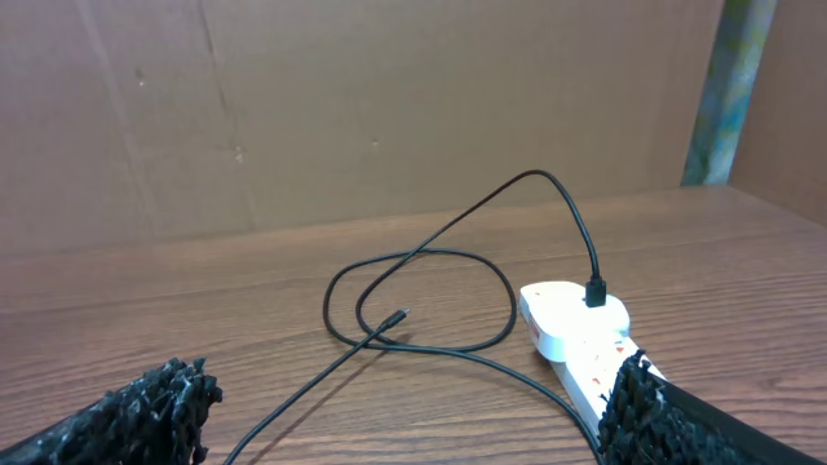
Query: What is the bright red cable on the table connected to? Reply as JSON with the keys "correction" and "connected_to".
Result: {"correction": "the cable is black, not bright red", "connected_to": "a white plug adapter"}
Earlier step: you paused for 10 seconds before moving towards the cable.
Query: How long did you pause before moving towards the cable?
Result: 10 seconds
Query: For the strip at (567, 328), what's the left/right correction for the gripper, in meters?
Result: right by 0.112 m
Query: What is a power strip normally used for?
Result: It is used to supply electricity to several devices from one wall outlet.
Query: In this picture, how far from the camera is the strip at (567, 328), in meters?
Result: 0.299 m
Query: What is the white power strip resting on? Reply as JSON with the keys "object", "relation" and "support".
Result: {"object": "white power strip", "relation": "on", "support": "wood-grain tabletop"}
